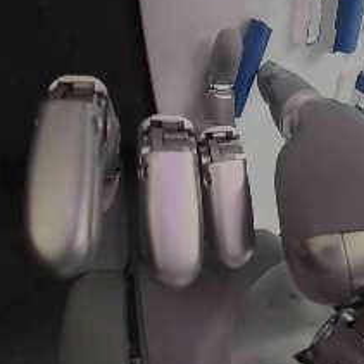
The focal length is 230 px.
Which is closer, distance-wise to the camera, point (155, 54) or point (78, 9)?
point (78, 9)

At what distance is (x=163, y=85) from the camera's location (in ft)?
0.383

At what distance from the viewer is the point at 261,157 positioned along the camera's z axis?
0.660 ft

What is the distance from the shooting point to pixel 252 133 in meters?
0.177

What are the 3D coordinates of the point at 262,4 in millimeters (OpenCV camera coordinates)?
(46, -85, 116)

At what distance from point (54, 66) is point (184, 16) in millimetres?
63

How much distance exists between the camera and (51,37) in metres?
0.085

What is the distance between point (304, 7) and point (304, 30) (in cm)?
1.6

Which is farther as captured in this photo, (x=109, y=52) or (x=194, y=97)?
(x=194, y=97)

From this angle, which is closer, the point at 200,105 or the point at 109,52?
the point at 109,52

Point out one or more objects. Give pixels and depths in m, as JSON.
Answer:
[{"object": "peg", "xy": [252, 63], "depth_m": 0.123}]

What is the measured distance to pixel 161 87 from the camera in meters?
0.117

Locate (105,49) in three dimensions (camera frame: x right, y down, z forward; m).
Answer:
(-0.037, -0.045, 0.099)

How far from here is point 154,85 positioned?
115 millimetres

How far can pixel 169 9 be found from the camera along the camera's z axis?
96mm

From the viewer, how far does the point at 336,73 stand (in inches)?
8.20
